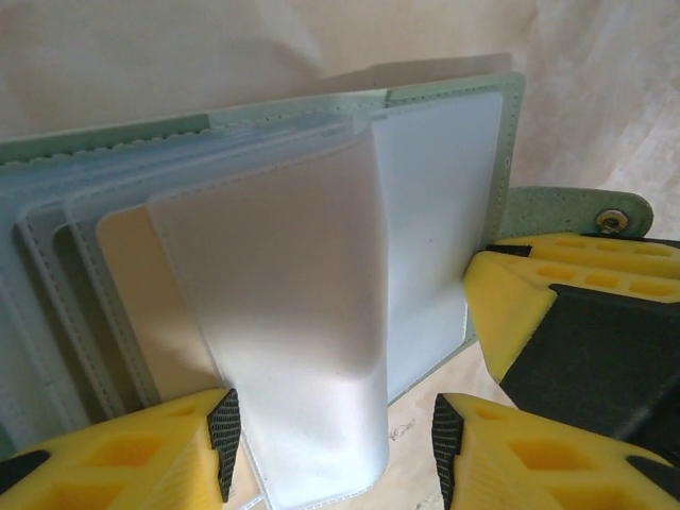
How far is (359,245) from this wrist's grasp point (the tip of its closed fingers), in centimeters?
4.0

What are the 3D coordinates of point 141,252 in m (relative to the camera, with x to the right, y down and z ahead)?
(-0.034, -0.001, 0.074)

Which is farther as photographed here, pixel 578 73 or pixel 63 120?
pixel 578 73

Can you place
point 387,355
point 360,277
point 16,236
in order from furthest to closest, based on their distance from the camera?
point 387,355 → point 360,277 → point 16,236

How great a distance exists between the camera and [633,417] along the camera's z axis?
105 millimetres

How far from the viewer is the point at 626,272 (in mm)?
119

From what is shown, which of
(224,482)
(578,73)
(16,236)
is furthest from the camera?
(578,73)

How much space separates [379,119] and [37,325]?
0.082m

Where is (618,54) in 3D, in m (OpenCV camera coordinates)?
(0.121, -0.086, 0.175)

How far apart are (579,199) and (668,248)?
32 millimetres

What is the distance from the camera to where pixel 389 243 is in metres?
0.115

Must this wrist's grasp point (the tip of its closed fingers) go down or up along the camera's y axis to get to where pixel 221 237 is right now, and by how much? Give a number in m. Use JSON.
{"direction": "up", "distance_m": 0.038}

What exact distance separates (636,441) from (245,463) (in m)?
0.104

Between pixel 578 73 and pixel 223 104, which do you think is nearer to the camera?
pixel 223 104

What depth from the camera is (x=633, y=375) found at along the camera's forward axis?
0.103 m

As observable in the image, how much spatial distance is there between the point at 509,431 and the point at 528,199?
111mm

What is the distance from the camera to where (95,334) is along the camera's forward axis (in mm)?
76

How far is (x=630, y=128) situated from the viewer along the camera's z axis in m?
0.209

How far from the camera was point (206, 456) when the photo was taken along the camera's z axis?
0.074 m

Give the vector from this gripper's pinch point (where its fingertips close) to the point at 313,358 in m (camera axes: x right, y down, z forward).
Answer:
(-0.006, -0.009, 0.013)

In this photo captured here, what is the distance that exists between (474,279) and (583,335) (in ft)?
0.131

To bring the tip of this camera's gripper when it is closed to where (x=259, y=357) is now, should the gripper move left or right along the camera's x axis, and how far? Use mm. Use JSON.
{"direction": "left", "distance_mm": 18}

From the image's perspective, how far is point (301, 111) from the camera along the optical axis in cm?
9.1

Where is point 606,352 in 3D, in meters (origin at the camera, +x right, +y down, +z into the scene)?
(0.069, 0.024, 0.105)

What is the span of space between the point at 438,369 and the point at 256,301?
4.20 inches

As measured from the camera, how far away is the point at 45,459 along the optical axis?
0.202 ft

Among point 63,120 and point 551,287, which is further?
point 551,287
